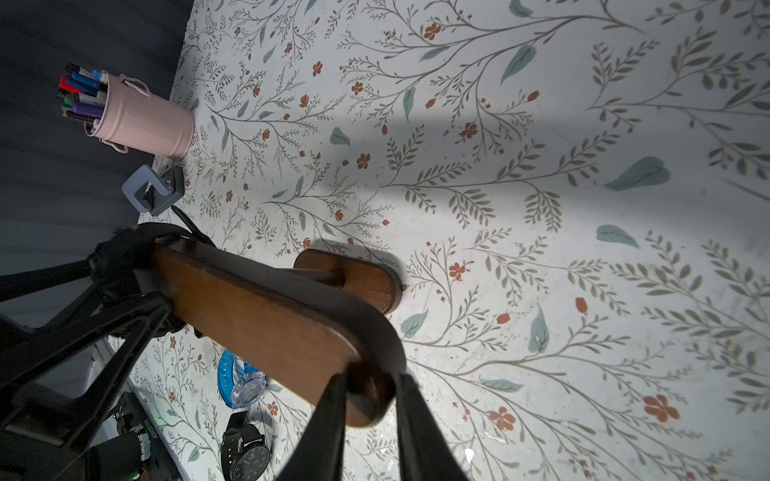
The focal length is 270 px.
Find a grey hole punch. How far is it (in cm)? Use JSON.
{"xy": [153, 199], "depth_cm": 49.8}
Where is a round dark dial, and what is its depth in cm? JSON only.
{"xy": [252, 463], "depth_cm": 29.8}
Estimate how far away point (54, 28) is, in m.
0.448
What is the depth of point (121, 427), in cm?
47.0
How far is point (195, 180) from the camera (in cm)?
45.2
